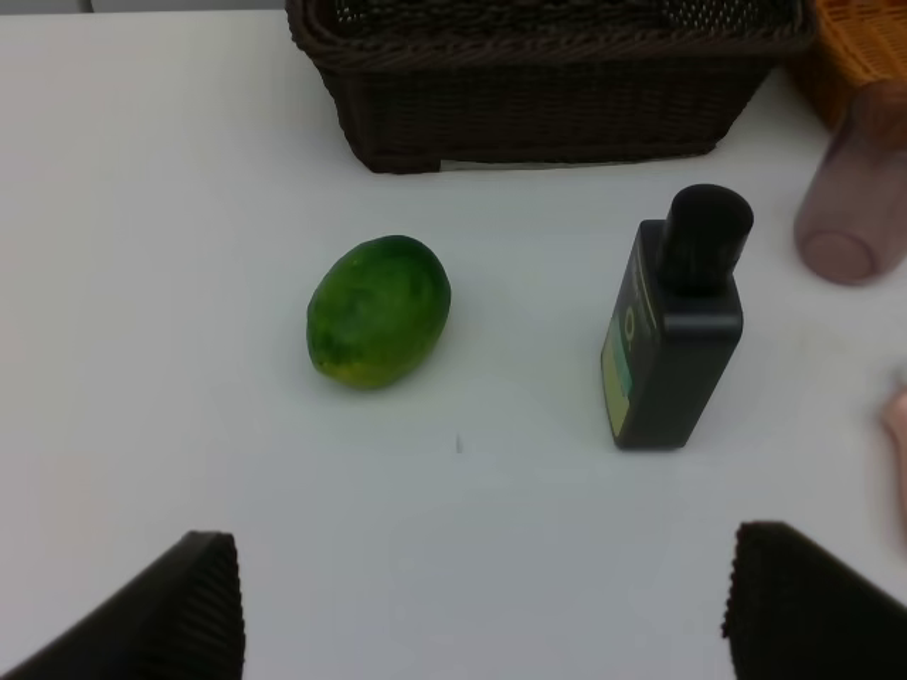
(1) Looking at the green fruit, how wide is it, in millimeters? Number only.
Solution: 63
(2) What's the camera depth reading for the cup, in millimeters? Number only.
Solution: 459
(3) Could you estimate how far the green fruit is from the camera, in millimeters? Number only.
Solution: 392
